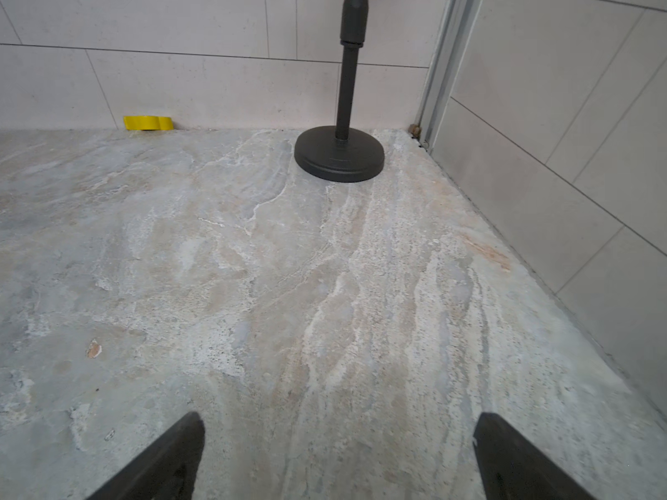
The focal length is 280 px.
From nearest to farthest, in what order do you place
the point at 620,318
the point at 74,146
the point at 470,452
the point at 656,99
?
the point at 470,452 < the point at 656,99 < the point at 620,318 < the point at 74,146

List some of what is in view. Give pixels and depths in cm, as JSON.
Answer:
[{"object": "round black stand", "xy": [339, 153], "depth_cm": 35.3}]

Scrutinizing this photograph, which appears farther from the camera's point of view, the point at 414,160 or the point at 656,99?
the point at 414,160

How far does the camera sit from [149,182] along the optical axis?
0.31 m

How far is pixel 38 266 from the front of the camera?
22.2 cm

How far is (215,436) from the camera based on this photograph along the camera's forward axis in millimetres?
150

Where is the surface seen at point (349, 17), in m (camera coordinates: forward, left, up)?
(0.279, -0.016, 0.208)

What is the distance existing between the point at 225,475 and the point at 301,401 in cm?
5.0

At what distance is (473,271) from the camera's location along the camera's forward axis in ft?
0.83

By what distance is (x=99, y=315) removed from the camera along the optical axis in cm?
19.6

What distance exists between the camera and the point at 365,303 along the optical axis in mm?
219

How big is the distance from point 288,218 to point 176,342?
142 millimetres

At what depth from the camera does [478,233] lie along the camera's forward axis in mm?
291

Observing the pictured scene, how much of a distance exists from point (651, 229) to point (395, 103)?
1.158 feet

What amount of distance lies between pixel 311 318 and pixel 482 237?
0.20 metres

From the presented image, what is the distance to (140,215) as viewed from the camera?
0.886 feet

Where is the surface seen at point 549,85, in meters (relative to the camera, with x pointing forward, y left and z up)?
(0.292, -0.224, 0.159)

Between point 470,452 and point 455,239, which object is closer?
point 470,452
